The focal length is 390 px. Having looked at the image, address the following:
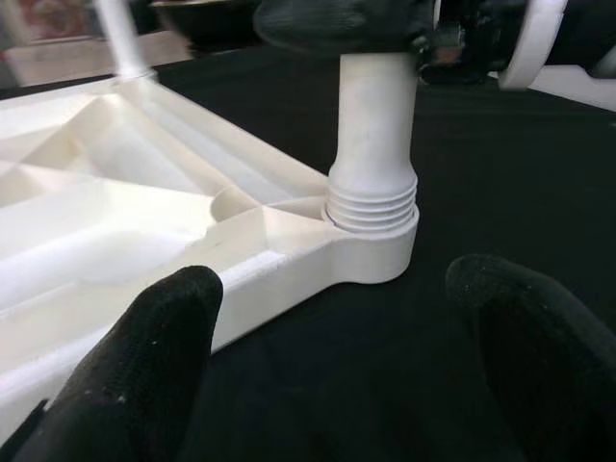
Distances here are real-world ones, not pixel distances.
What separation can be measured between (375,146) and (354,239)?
0.06 meters

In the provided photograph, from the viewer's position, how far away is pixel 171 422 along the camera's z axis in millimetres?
68

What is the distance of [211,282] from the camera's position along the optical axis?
0.311ft

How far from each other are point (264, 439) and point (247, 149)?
229 millimetres

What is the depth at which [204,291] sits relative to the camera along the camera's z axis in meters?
0.09

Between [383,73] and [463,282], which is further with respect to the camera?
[383,73]

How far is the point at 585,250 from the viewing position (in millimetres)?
270

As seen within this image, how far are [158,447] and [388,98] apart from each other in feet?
0.58

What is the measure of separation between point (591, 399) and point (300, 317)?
17.9 cm

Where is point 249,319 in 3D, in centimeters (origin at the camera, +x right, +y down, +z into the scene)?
(-3.6, 5.0, 22.2)

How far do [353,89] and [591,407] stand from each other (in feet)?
0.56

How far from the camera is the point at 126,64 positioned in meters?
0.52

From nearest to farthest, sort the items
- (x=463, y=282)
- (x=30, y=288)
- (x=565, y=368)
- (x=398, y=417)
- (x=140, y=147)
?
(x=565, y=368), (x=463, y=282), (x=398, y=417), (x=30, y=288), (x=140, y=147)

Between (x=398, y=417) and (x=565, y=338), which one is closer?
(x=565, y=338)

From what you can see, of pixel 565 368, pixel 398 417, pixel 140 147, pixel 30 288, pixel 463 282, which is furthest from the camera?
pixel 140 147

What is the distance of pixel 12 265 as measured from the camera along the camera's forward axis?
26.1 cm

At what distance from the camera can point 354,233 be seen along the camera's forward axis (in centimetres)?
23.5

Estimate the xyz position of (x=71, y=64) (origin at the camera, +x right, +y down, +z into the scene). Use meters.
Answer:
(-0.563, -0.391, 0.908)

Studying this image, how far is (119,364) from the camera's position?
0.205ft

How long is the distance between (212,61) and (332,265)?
747 millimetres

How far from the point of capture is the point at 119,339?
2.62 inches

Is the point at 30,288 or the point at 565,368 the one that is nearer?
the point at 565,368

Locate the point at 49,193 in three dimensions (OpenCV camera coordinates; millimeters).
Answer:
(-192, -27, 284)
